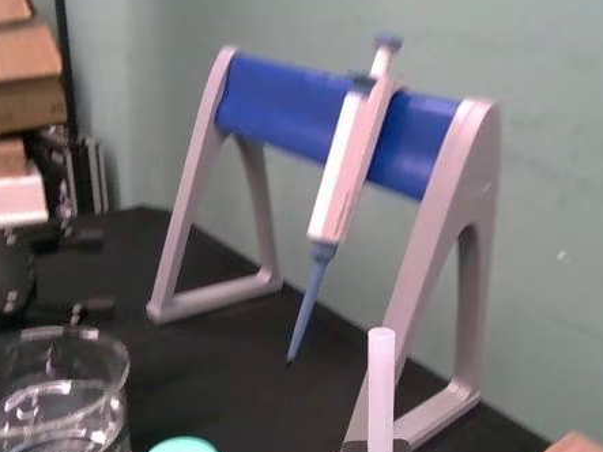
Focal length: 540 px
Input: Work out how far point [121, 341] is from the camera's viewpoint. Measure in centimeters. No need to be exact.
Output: It's roughly 53 centimeters from the lens.
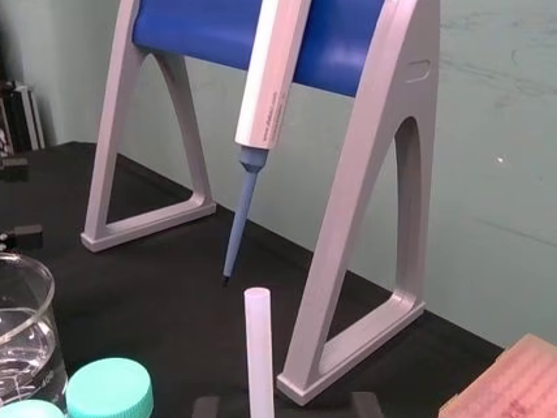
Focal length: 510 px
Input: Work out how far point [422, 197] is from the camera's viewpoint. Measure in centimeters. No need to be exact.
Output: It's roughly 38 centimeters from the lens.
